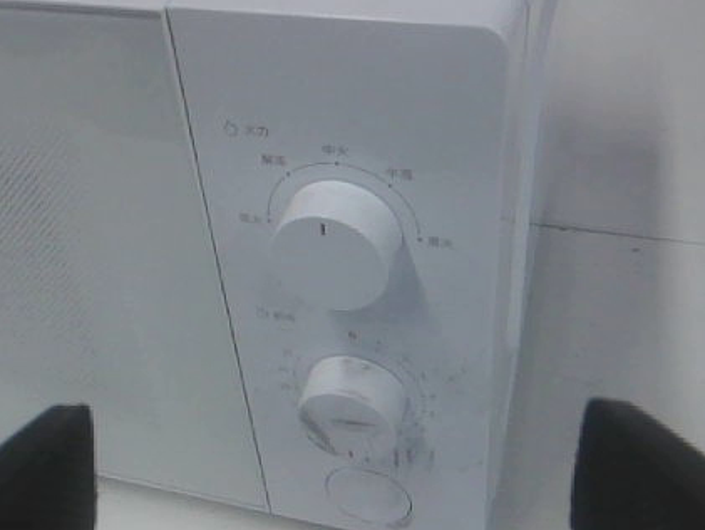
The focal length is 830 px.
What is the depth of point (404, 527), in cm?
34.8
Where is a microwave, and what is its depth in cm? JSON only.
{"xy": [169, 151], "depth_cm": 25.7}
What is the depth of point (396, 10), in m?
0.216
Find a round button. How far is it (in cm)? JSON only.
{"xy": [337, 242], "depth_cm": 24.0}
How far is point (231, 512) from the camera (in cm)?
39.4
